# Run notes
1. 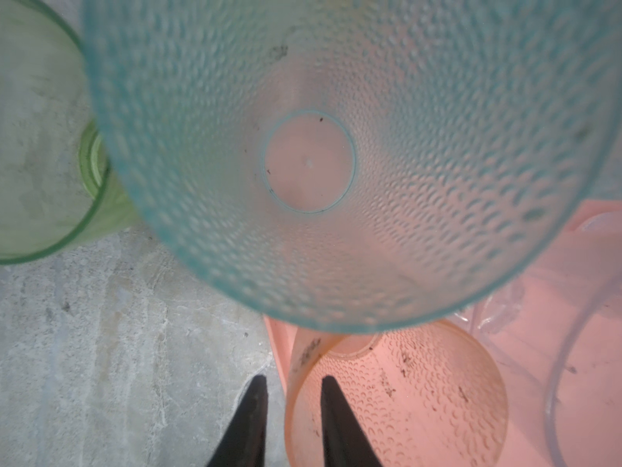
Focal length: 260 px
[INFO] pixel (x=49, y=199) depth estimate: 14.3 cm
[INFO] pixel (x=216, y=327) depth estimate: 16.1 cm
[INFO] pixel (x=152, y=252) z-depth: 15.2 cm
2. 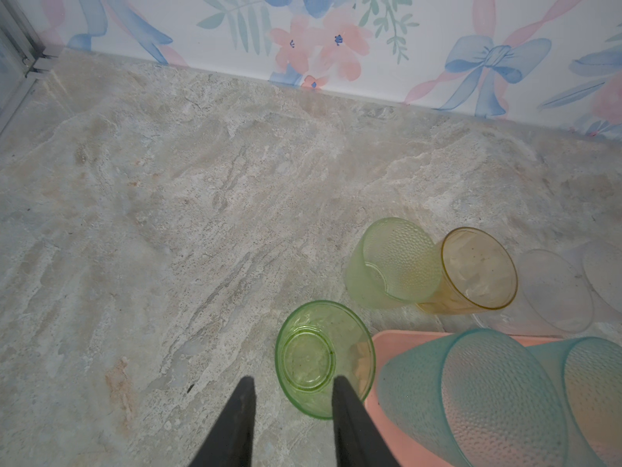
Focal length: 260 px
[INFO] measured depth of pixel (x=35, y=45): 37.0 cm
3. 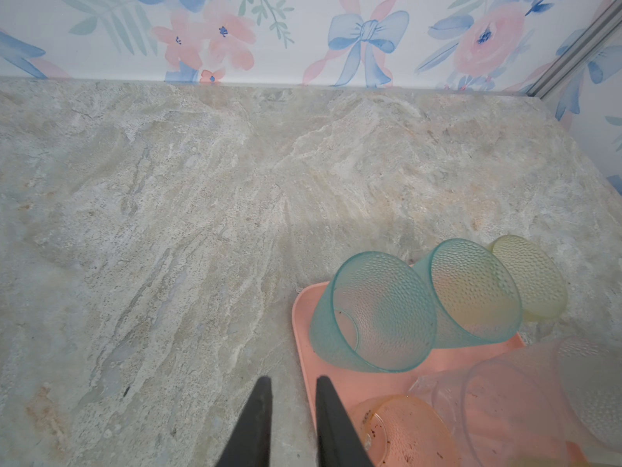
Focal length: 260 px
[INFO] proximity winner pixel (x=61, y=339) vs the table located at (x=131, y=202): Pixel (x=61, y=339)
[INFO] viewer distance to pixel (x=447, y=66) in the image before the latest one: 42.9 cm
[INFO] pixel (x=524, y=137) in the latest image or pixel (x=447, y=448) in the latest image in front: Pixel (x=447, y=448) in the latest image
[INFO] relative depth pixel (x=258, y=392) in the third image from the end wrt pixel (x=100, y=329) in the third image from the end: -7.3 cm
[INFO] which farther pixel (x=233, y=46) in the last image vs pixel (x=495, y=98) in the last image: Pixel (x=495, y=98) in the last image
